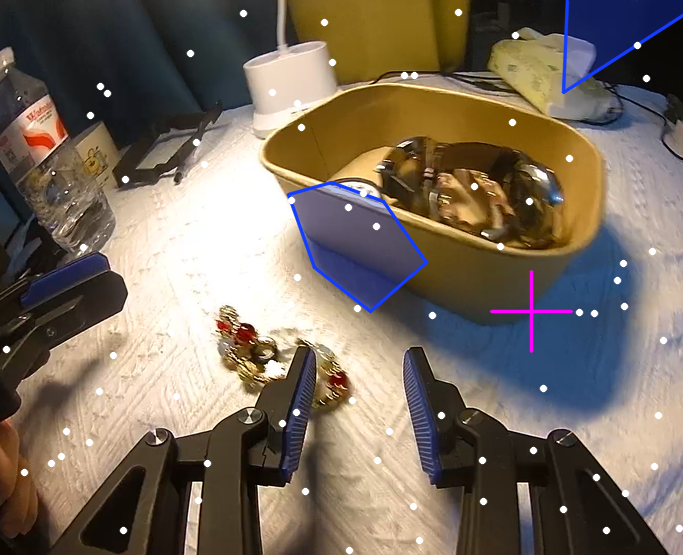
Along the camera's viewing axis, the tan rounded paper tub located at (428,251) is 4.3 inches out.
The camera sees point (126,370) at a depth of 5.9 inches.
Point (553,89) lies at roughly 7.7 inches from the camera.
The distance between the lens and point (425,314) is 5.5 inches.
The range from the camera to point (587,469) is 1.8 inches.
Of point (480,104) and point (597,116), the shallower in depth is point (480,104).
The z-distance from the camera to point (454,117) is 6.7 inches.
